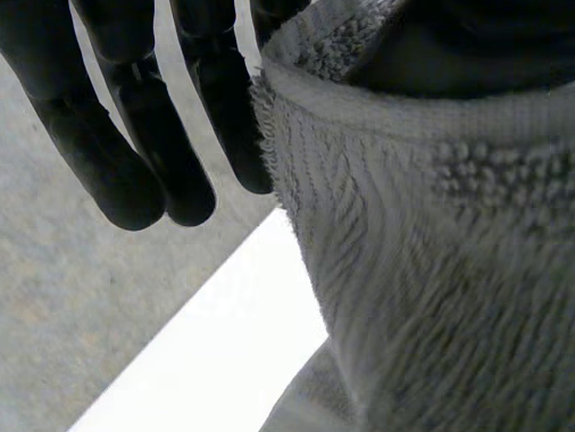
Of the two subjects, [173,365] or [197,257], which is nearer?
[173,365]

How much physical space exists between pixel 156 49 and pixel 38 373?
483 millimetres

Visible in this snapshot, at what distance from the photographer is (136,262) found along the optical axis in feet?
2.06

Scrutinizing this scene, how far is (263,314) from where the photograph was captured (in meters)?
0.46

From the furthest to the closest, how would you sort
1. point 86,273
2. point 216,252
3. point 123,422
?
point 216,252, point 86,273, point 123,422

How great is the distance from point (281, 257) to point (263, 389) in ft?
0.69

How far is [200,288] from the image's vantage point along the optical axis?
0.67 metres

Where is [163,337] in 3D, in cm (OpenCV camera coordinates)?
(-17.4, 17.0, 60.9)

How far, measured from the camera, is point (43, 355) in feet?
1.85

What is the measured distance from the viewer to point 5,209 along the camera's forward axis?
0.55 meters

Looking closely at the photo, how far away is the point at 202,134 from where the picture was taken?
0.68 m

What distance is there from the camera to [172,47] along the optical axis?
2.187ft

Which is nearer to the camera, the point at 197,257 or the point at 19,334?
the point at 19,334

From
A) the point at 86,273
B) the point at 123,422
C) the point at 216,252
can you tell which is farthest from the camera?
the point at 216,252

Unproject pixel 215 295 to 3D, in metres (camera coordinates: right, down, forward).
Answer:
(-0.098, 0.107, 0.599)

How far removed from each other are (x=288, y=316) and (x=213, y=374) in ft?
0.31

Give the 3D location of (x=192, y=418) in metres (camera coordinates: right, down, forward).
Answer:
(-0.086, 0.185, 0.394)

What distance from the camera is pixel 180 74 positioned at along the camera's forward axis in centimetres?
67.0

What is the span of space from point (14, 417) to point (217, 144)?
46.9cm

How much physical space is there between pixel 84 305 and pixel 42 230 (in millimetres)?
115

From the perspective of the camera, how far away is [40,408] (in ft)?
1.83

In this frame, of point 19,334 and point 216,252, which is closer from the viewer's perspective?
point 19,334

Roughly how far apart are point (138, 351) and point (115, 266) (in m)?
0.13
